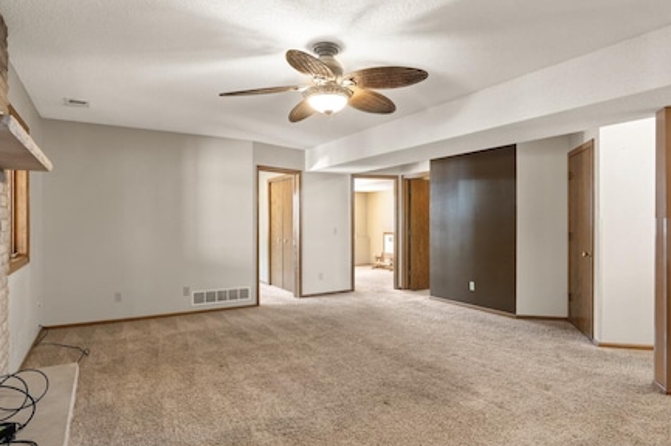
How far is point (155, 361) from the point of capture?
13.5ft

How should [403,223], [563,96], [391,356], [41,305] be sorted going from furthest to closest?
[403,223] → [41,305] → [391,356] → [563,96]

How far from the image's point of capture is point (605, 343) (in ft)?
13.8

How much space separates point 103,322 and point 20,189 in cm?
204

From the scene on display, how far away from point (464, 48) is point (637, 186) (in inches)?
96.6

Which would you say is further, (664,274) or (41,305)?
(41,305)

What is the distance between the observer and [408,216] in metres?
8.21

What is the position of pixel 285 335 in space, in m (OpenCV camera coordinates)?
(-0.53, 1.25, 4.93)

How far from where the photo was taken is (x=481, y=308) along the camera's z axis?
6.12 metres

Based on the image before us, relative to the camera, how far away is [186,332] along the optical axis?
16.9 ft

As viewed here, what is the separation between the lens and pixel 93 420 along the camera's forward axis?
2868 mm

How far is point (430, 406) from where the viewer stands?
2928mm

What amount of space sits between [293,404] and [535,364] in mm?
2158

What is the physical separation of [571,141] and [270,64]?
3849mm

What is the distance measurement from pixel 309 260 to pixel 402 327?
2701 millimetres

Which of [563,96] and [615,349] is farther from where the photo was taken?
[615,349]

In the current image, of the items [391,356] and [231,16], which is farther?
[391,356]

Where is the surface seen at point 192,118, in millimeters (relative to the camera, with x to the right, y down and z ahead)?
(-1624, -1207, 5253)

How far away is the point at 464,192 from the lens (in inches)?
254

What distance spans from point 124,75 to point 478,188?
456cm

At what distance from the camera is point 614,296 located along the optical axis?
4189mm

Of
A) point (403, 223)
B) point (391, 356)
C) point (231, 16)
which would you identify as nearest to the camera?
point (231, 16)

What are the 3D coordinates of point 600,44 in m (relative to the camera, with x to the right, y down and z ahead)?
(1.82, -1.22, 2.89)
